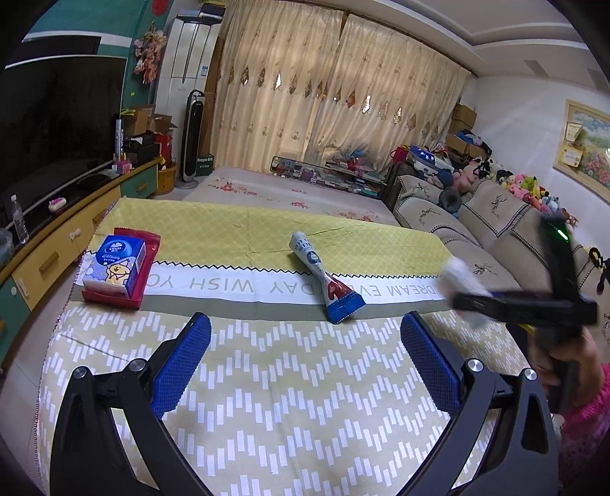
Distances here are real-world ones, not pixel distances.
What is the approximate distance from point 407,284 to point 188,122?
2.289 meters

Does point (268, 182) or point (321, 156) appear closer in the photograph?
point (268, 182)

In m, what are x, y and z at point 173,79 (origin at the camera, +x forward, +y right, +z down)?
(1.554, -1.266, -1.686)

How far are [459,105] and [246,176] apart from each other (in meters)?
2.797

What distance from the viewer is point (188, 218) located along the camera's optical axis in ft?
0.954

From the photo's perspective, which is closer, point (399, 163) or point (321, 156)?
point (399, 163)

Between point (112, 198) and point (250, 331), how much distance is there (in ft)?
5.281

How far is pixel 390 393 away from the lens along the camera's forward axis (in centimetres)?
17.4

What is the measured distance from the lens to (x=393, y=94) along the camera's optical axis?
2.175m

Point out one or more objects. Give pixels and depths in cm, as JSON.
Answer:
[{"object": "squeezed tube", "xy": [324, 275], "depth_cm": 25.7}, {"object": "cloth-covered desk", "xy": [267, 401], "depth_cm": 15.1}]

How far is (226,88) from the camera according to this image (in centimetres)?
211.5

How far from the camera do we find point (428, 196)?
1957 millimetres

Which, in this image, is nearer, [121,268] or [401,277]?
[121,268]

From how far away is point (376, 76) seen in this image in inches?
81.55

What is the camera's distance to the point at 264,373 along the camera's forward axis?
0.170 meters

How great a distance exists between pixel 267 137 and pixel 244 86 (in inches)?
27.42

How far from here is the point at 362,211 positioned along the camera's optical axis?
6.845ft

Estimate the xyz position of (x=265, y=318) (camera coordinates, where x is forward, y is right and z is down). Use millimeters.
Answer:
(217, -36, 64)
